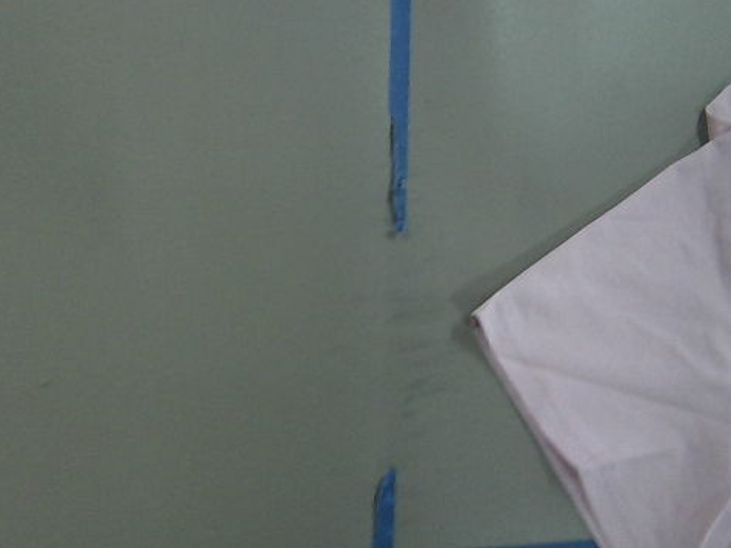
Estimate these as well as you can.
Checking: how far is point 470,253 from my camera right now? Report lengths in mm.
Maybe 336 mm.

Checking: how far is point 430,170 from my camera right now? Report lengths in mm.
Maybe 333 mm.

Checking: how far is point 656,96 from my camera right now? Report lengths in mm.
Maybe 364 mm.

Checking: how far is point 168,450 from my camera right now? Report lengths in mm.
Maybe 302 mm.

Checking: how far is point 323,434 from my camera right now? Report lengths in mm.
Maybe 317 mm.

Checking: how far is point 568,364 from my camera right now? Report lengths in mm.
Maybe 346 mm.

